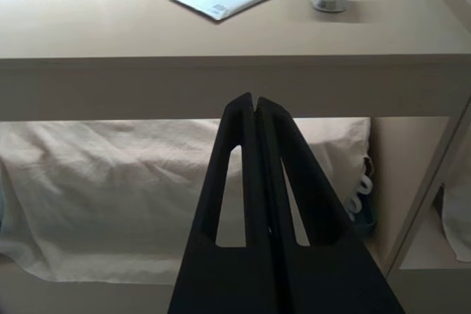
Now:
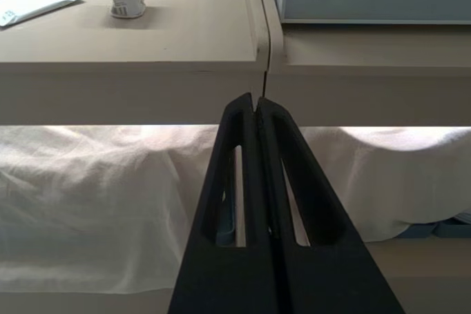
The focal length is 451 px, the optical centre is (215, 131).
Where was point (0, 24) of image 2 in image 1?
[215, 18]
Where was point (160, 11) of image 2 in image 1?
[360, 4]
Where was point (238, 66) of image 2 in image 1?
[467, 59]
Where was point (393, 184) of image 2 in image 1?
out of view
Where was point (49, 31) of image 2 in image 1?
[264, 25]
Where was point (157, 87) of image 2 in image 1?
[381, 80]
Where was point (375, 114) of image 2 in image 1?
out of view
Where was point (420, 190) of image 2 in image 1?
out of view
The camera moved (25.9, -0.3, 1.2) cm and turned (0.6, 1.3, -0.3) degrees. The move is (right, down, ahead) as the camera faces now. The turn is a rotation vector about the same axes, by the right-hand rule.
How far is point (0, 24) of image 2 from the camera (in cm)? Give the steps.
Same point in image 1: (215, 18)
Lens distortion: small
With the camera's turn undone = (215, 18) rotated by (-0.6, -1.3, 0.3) degrees = (205, 23)
Parallax in x = 205 - 0 = 205 px
Pixels from centre = 205 - 215 = -10 px
Depth = (focal length * move right - pixels from centre * move ahead) / parallax = (451 * 25.9 - (-10) * 1.2) / 205 = (11680.9 - (-12)) / 205 = 11692.9 / 205 = 57.0 cm
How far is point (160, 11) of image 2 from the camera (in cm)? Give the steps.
Same point in image 1: (360, 4)
Lens distortion: small
With the camera's turn undone = (360, 4) rotated by (-0.6, -1.3, 0.3) degrees = (349, 11)
Parallax in x = 349 - 160 = 189 px
Pixels from centre = 349 - 215 = 134 px
Depth = (focal length * move right - pixels from centre * move ahead) / parallax = (451 * 25.9 - 134 * 1.2) / 189 = (11680.9 - 160.8) / 189 = 11520.1 / 189 = 61.0 cm
